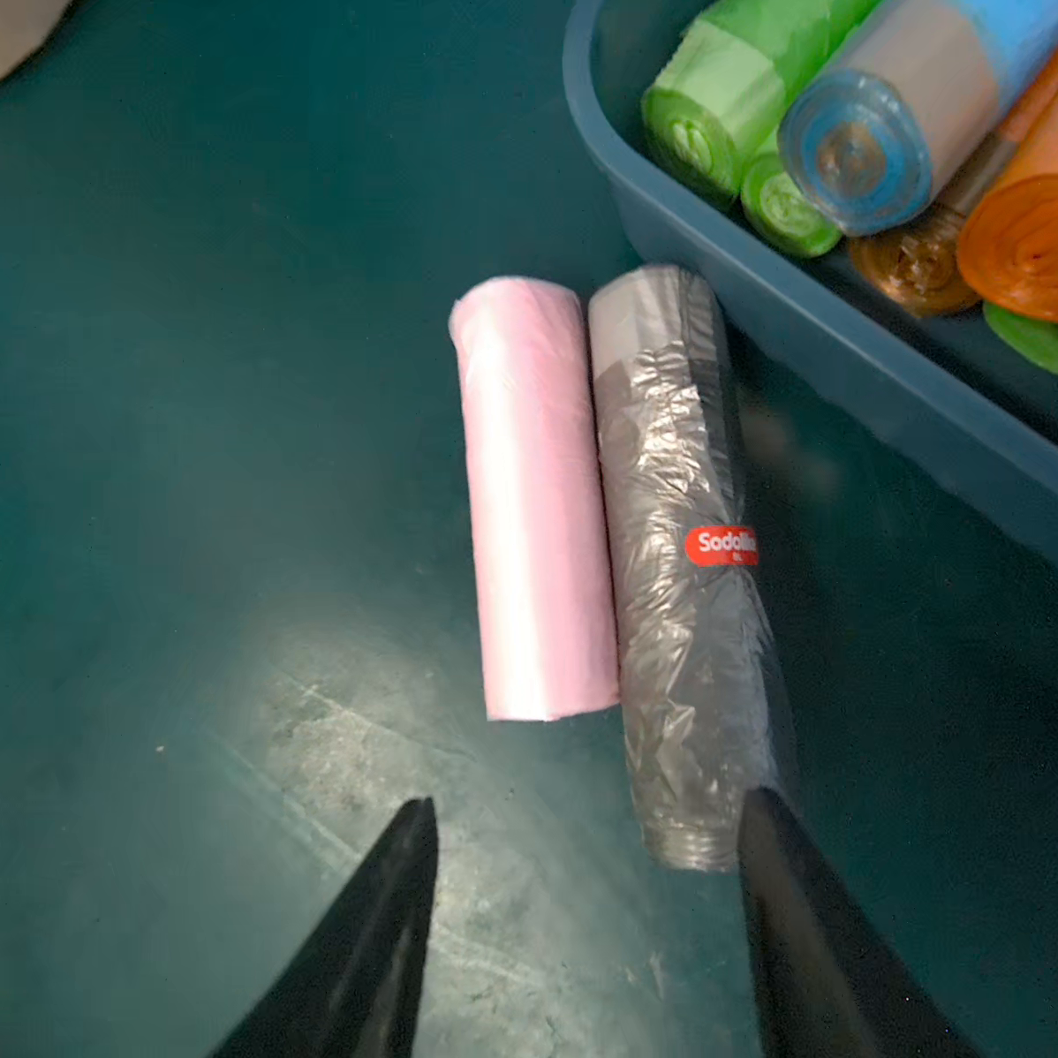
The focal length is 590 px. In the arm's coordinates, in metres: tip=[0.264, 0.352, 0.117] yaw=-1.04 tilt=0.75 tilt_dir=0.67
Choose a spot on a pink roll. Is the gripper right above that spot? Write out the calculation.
Pink roll: pixel (534, 514)
Spot straight below the gripper: (616, 769)
Error right in the picture ≈ -0.021 m
Error up in the picture ≈ 0.070 m
Picture right, in the arm's axes = (cos(yaw), sin(yaw)) = (cos(-1.04), sin(-1.04)) = (0.506, -0.862)
Picture up, in the arm's axes = (-sin(yaw), cos(yaw)) = (0.862, 0.506)
Move = error right × picture right + error up × picture up = -0.021 × (0.506, -0.862) + 0.070 × (0.862, 0.506) = (0.050, 0.054) m
Goal = tip + move = (0.264, 0.352) + (0.050, 0.054) = (0.314, 0.406) m
Length of the move = √(0.050² + 0.054²) = 0.074 m
Lined up (within 0.02 m)? 0.074 ≥ 0.02, so no
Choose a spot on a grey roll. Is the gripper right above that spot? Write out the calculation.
Grey roll: pixel (689, 567)
Spot straight below the gripper: (616, 769)
Error right in the picture ≈ 0.022 m
Error up in the picture ≈ 0.054 m
Picture right, in the arm's axes = (cos(yaw), sin(yaw)) = (cos(-1.04), sin(-1.04)) = (0.506, -0.862)
Picture up, in the arm's axes = (-sin(yaw), cos(yaw)) = (0.862, 0.506)
Move = error right × picture right + error up × picture up = 0.022 × (0.506, -0.862) + 0.054 × (0.862, 0.506) = (0.058, 0.008) m
Goal = tip + move = (0.264, 0.352) + (0.058, 0.008) = (0.322, 0.360) m
Length of the move = √(0.058² + 0.008²) = 0.059 m
Lined up (within 0.02 m)? 0.059 ≥ 0.02, so no
